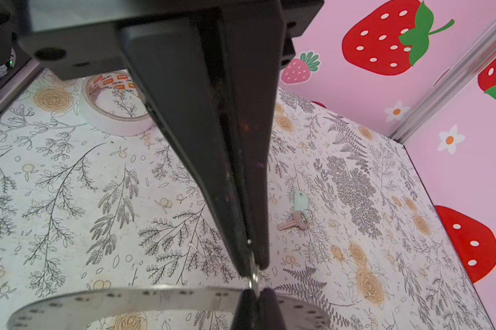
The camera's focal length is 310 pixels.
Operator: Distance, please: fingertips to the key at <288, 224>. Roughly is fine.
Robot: About 33 cm.
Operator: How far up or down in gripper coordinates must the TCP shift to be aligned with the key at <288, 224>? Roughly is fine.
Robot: 20 cm down.
